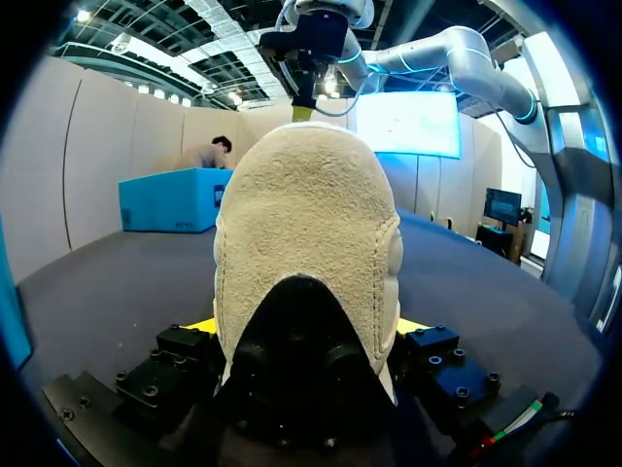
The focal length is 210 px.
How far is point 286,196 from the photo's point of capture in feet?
0.240

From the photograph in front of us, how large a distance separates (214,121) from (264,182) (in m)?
2.851

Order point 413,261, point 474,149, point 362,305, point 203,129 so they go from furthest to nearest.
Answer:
point 203,129, point 474,149, point 413,261, point 362,305

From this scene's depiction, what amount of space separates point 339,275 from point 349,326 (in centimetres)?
1.8

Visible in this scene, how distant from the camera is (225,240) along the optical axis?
7.5 centimetres

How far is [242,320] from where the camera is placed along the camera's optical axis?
0.069 metres

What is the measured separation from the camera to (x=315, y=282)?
6.6 centimetres

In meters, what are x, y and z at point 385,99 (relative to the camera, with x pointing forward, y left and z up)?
(1.590, -0.750, 1.364)

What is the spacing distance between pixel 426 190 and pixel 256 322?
2349mm

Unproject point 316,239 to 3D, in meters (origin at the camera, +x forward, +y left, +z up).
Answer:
(0.071, -0.002, -0.001)

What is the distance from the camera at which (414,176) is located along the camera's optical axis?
1.951 meters

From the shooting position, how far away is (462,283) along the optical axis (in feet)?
0.673

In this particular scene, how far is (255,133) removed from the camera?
2.419 metres

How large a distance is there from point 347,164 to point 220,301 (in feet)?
0.235

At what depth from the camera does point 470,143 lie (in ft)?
5.464

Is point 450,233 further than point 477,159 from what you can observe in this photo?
No

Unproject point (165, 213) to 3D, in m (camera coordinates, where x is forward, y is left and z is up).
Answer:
(0.391, 0.333, 0.057)

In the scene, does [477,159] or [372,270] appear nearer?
[372,270]

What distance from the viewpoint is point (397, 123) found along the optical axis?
1.588 meters

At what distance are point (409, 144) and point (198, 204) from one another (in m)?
1.829

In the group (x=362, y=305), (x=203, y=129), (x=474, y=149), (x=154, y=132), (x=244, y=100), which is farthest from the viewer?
(x=244, y=100)

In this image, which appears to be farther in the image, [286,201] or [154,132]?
[154,132]

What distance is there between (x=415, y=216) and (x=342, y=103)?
1984 millimetres
